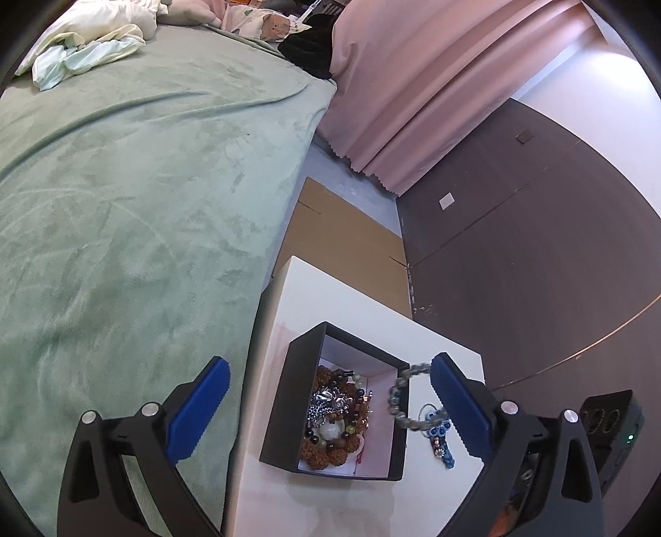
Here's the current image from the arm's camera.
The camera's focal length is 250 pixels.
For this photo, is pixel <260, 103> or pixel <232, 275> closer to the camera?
pixel <232, 275>

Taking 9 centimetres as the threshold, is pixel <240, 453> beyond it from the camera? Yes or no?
yes

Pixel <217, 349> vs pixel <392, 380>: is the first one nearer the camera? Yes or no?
yes

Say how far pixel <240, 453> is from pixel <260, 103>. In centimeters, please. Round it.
63 centimetres

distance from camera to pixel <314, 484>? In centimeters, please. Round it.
17 centimetres

